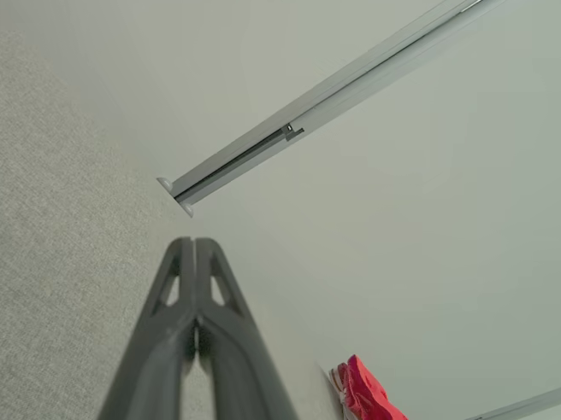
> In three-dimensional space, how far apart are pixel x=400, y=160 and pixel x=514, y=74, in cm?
Pixel x=514, y=74 lies at a distance from pixel x=400, y=160 of about 22.4 cm.
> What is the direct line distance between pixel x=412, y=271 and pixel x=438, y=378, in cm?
The estimated distance from pixel x=438, y=378 to pixel x=412, y=271 is 35.8 cm.
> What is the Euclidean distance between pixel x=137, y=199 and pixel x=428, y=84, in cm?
The estimated distance from pixel x=428, y=84 to pixel x=137, y=199 is 58.7 cm.
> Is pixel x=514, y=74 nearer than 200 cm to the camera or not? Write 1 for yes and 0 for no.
1
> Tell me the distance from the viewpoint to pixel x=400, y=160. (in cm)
The camera is separated from pixel x=400, y=160 by 82.9 cm.
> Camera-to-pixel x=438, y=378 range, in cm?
The depth of pixel x=438, y=378 is 112.3 cm.
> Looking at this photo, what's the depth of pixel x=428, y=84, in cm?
The depth of pixel x=428, y=84 is 76.5 cm.
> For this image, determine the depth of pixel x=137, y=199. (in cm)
The depth of pixel x=137, y=199 is 36.4 cm.
